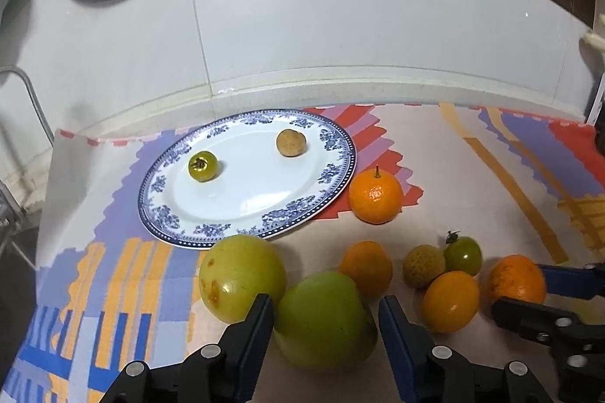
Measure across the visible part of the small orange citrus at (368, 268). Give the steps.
Real size ≈ 3.2 cm
Endpoints: (350, 247), (386, 290)
Size in the image = sqrt((386 - 350)^2 + (290 - 247)^2) = 56 px
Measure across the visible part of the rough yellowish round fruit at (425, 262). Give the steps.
Real size ≈ 3.0 cm
Endpoints: (404, 282), (440, 249)
Size in the image = sqrt((440 - 404)^2 + (282 - 249)^2) = 49 px
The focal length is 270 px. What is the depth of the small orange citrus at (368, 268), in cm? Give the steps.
Distance = focal length * real size / size in the image = 270 * 3.2 / 56 = 15.4 cm
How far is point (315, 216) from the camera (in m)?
0.204
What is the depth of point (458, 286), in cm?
12.9
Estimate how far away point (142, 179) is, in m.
0.258
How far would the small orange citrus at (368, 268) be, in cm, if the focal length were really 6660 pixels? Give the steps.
Distance = focal length * real size / size in the image = 6660 * 3.2 / 56 = 380.6 cm
